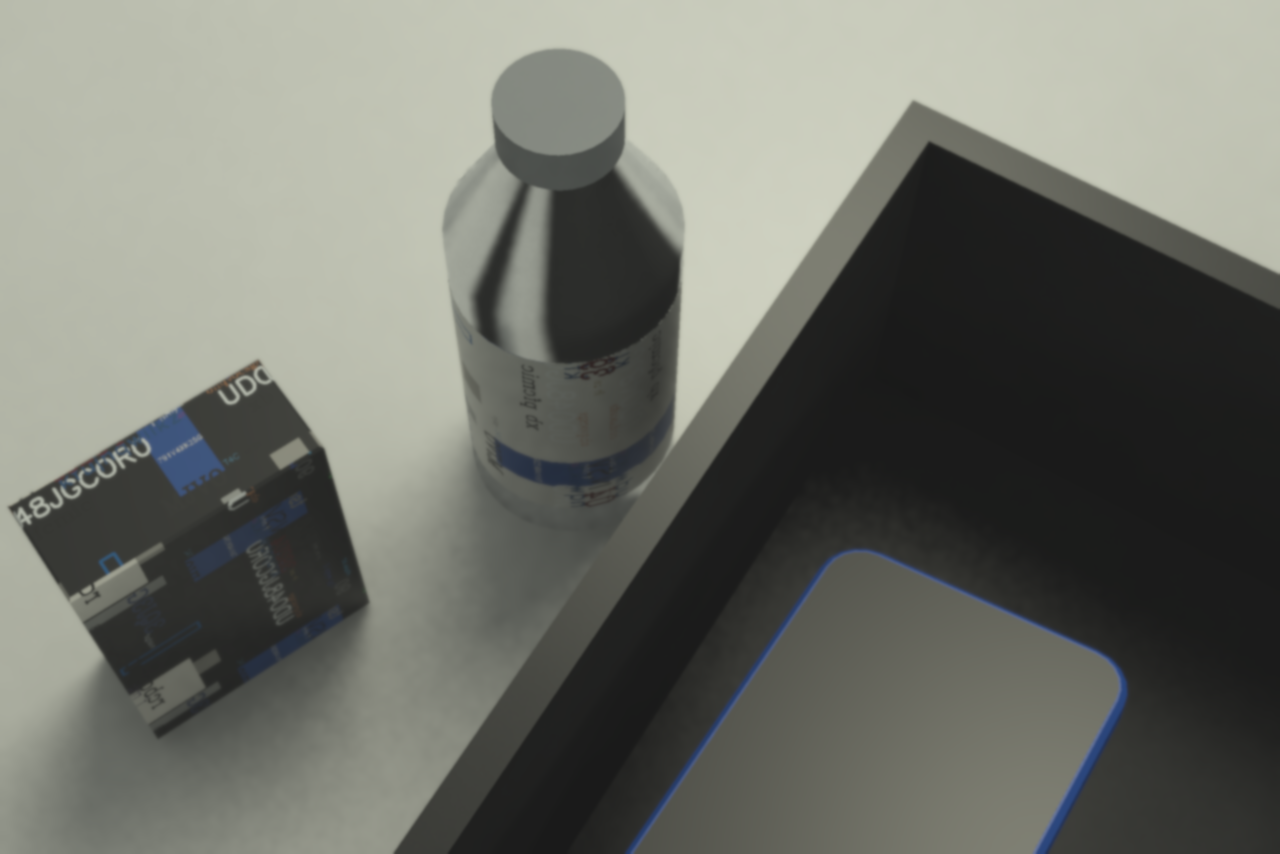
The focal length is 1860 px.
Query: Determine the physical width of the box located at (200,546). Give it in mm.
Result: Side to side, the width of the box located at (200,546) is about 68 millimeters.
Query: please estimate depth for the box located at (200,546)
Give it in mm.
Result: By my estimate, the box located at (200,546) is 444 millimeters from the camera.
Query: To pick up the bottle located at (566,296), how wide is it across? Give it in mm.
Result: Side to side, the width of the bottle located at (566,296) is about 57 millimeters.
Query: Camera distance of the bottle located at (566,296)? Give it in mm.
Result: The distance from the camera to the bottle located at (566,296) is 438 millimeters.
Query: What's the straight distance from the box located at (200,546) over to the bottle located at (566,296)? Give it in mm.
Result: From the box located at (200,546) to the bottle located at (566,296) it is 106 millimeters.
